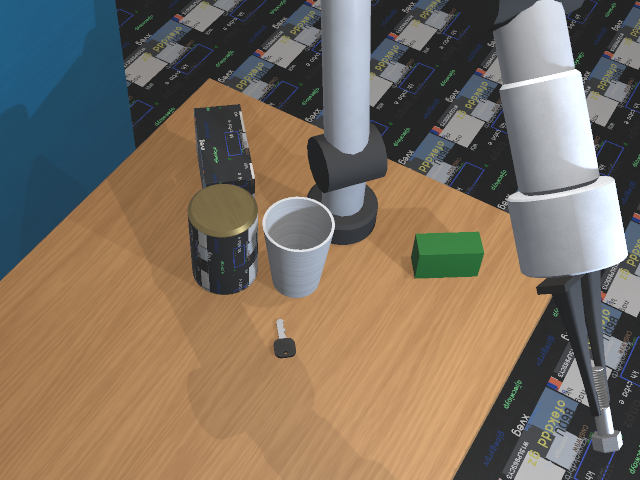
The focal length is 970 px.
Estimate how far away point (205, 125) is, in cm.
114.0
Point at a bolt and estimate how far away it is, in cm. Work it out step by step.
Position in the image: (604, 424)
Edge pixels: (594, 367), (608, 451)
Span in the image = sqrt((608 - 594)**2 + (451 - 367)**2) = 85 px
Actual span ~ 6.1 cm
Depth = focal length * actual span / span in the image = 970 * 6.1 / 85 = 69.6 cm
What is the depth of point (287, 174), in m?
1.198
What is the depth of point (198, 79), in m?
2.199
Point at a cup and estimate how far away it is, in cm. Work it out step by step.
Position in the image: (297, 233)
Edge pixels: (279, 291), (305, 198)
Span in the image = sqrt((305 - 279)**2 + (291 - 198)**2) = 97 px
Actual span ~ 10.8 cm
Depth = focal length * actual span / span in the image = 970 * 10.8 / 97 = 108.0 cm
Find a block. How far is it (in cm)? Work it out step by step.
Position in the image: (447, 255)
Edge pixels: (411, 256), (483, 254)
Span in the image = sqrt((483 - 411)**2 + (256 - 254)**2) = 72 px
Actual span ~ 8.1 cm
Depth = focal length * actual span / span in the image = 970 * 8.1 / 72 = 109.1 cm
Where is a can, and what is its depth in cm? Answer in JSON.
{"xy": [223, 238], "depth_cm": 99.5}
